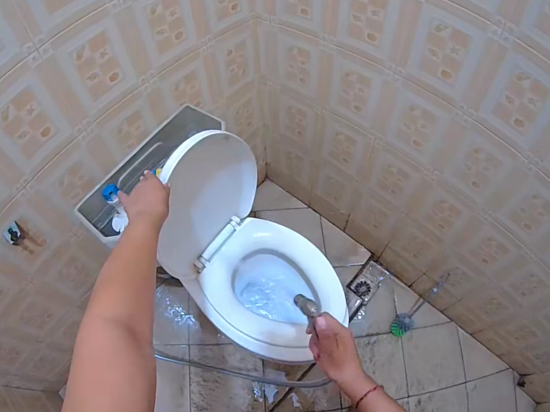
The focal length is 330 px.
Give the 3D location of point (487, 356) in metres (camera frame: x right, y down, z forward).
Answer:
(1.023, 0.672, 1.195)

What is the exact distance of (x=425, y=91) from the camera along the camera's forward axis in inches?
28.36

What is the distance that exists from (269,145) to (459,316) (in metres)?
1.14

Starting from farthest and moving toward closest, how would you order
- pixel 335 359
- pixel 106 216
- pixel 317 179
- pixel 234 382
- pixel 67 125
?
pixel 317 179, pixel 234 382, pixel 106 216, pixel 67 125, pixel 335 359

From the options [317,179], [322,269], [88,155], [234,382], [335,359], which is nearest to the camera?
[335,359]

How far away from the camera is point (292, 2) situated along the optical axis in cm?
76.8

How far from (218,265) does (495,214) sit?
840 mm

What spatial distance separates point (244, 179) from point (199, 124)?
0.21m

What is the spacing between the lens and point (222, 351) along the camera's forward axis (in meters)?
1.22

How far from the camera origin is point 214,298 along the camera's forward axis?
3.056 feet

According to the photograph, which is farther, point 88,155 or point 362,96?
point 362,96

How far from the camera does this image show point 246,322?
0.91 m

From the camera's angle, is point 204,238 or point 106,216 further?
point 204,238

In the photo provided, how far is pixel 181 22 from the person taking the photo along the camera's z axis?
71.0 cm

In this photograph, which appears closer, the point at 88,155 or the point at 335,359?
the point at 335,359

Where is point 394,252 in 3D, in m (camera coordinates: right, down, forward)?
(0.509, 0.189, 1.327)

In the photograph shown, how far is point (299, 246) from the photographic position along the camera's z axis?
3.164 feet

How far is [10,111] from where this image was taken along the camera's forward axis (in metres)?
0.48

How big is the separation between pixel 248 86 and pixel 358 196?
0.57m

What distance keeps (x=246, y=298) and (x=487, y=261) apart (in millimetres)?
861

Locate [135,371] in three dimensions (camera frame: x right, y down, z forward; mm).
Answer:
(-128, 152, 256)

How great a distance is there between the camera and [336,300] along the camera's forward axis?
3.002ft

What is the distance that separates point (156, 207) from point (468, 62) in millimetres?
691
